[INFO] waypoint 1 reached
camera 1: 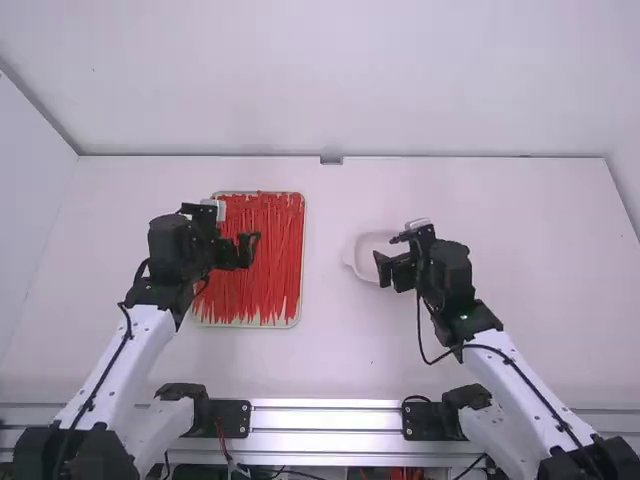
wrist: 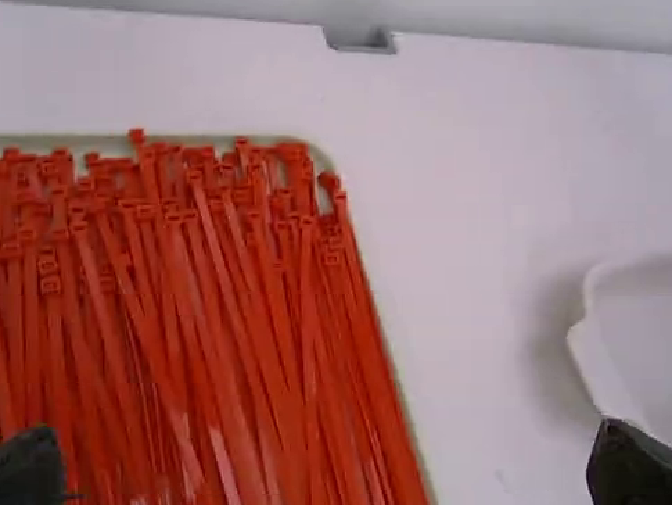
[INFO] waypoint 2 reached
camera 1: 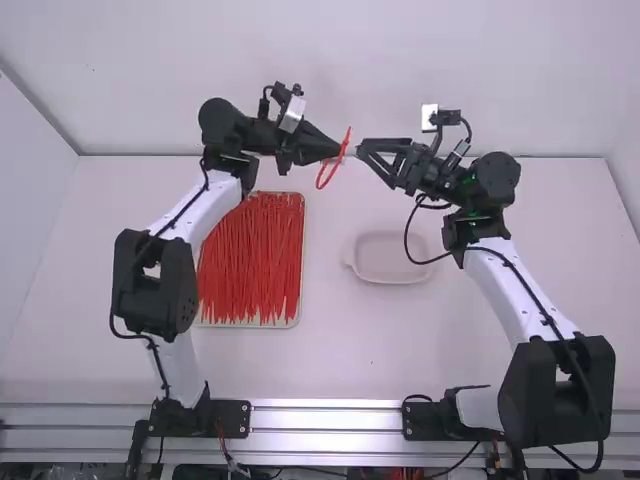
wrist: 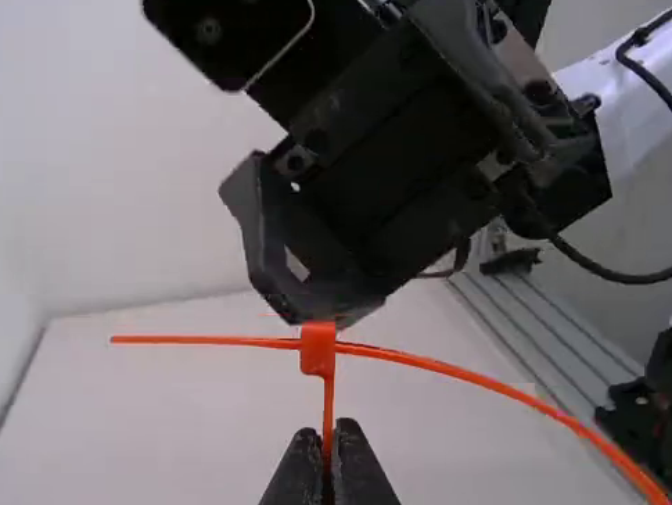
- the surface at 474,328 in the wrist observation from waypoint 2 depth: 32.9 inches
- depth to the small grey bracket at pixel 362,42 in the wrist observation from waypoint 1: 19.3 inches
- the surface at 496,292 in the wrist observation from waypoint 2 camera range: 34.0 inches
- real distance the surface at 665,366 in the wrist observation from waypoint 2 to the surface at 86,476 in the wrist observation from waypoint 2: 23.4 inches
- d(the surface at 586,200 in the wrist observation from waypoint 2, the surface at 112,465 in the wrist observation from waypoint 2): 22.2 inches
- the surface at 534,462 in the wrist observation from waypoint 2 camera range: 23.1 inches
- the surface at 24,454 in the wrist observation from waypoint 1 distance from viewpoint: 3.2 inches
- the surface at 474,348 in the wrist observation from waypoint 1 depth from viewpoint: 13.8 inches
